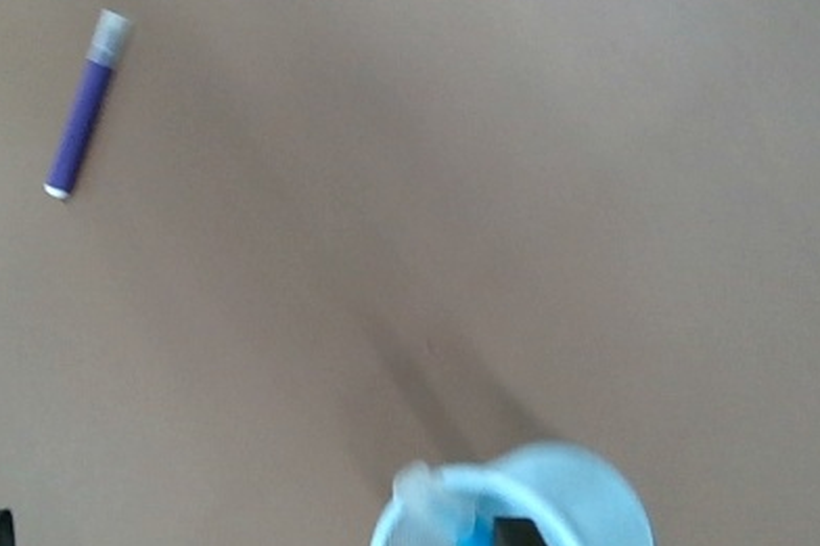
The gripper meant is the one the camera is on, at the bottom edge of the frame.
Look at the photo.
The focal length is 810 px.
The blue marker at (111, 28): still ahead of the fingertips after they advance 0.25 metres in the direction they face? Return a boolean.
true
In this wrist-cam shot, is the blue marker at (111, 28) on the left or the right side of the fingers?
Going by the photo, left.
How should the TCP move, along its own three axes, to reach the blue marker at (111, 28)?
The gripper should go 0.121 metres to the left, 0.157 metres up and 0.401 metres forward.
